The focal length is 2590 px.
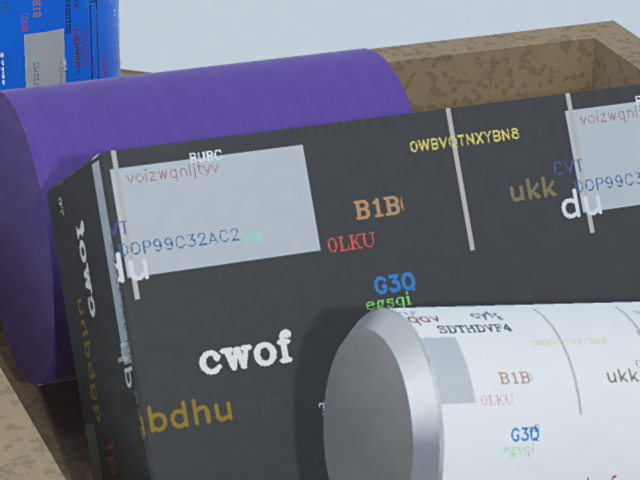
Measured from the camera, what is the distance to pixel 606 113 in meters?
0.640

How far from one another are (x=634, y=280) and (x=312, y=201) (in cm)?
8.5

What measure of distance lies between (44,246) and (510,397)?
19.0cm

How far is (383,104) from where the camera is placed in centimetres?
71.2

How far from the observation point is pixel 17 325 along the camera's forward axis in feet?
2.374

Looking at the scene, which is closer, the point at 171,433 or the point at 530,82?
the point at 171,433

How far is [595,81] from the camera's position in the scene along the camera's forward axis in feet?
2.691

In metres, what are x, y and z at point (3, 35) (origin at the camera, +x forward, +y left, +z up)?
(0.817, 0.100, 0.064)

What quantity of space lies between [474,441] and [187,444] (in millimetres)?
96

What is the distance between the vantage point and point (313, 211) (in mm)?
613

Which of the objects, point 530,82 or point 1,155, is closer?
point 1,155

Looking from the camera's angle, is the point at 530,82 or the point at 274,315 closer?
the point at 274,315

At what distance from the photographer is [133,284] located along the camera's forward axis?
0.597m

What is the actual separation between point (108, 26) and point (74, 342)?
21.8 cm

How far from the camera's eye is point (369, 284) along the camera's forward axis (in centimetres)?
61.5

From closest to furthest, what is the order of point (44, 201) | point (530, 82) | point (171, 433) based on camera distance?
point (171, 433), point (44, 201), point (530, 82)

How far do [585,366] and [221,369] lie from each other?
100mm

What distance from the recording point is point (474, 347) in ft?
1.746

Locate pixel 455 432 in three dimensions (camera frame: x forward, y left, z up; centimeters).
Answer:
(52.2, -2.7, -3.9)

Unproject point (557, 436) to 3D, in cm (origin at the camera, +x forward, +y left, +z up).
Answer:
(53.1, -4.9, -4.0)

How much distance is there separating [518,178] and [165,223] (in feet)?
0.295

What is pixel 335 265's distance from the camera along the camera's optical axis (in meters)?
0.613

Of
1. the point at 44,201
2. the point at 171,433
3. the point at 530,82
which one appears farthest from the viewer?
the point at 530,82
